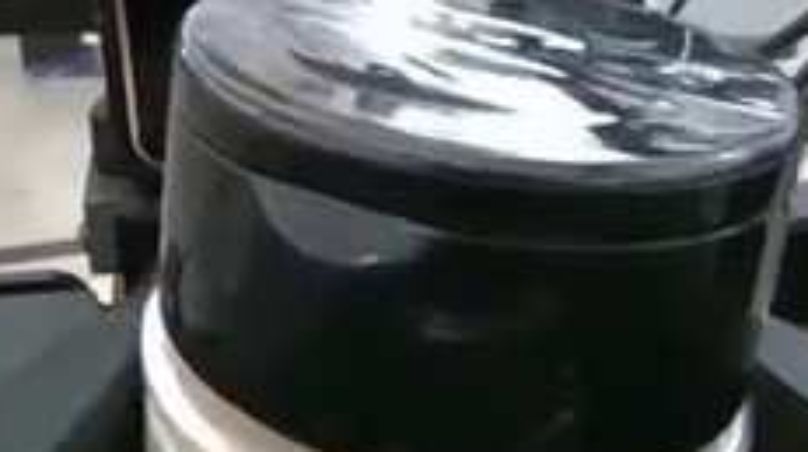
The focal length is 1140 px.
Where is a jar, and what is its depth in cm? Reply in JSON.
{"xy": [442, 362], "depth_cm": 6.9}
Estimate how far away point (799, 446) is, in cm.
8.1
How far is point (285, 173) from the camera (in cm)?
6.9
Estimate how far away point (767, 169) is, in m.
0.071
